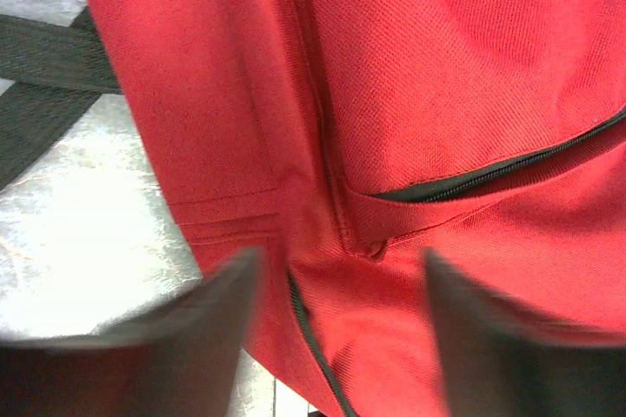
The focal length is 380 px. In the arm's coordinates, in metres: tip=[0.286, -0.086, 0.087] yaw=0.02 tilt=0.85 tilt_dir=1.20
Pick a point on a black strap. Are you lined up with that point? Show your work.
Black strap: pixel (28, 51)
Spot straight below the gripper: (332, 252)
Gap right in the image ≈ -0.113 m
Gap up in the image ≈ 0.085 m
Image right, in the arm's axes = (cos(yaw), sin(yaw)) = (cos(0.02), sin(0.02)) = (1.000, 0.020)
Image up, in the arm's axes = (-sin(yaw), cos(yaw)) = (-0.020, 1.000)
Move = gap right · image right + gap up · image up = -0.113 · (1.000, 0.020) + 0.085 · (-0.020, 1.000) = (-0.115, 0.083) m
Target = tip + move = (0.286, -0.086) + (-0.115, 0.083) = (0.171, -0.003) m
Length of the move = √((-0.115)² + 0.083²) = 0.142 m
Lined up (within 0.02 m)? 0.142 ≥ 0.02, so no
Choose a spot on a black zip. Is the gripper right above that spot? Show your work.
Black zip: pixel (299, 308)
Spot straight below the gripper: (332, 252)
Gap right in the image ≈ -0.012 m
Gap up in the image ≈ -0.025 m
Image right, in the arm's axes = (cos(yaw), sin(yaw)) = (cos(0.02), sin(0.02)) = (1.000, 0.020)
Image up, in the arm's axes = (-sin(yaw), cos(yaw)) = (-0.020, 1.000)
Move = gap right · image right + gap up · image up = -0.012 · (1.000, 0.020) + (-0.025) · (-0.020, 1.000) = (-0.011, -0.025) m
Target = tip + move = (0.286, -0.086) + (-0.011, -0.025) = (0.275, -0.111) m
Length of the move = √((-0.011)² + (-0.025)²) = 0.027 m
Lined up (within 0.02 m)? 0.027 ≥ 0.02, so no
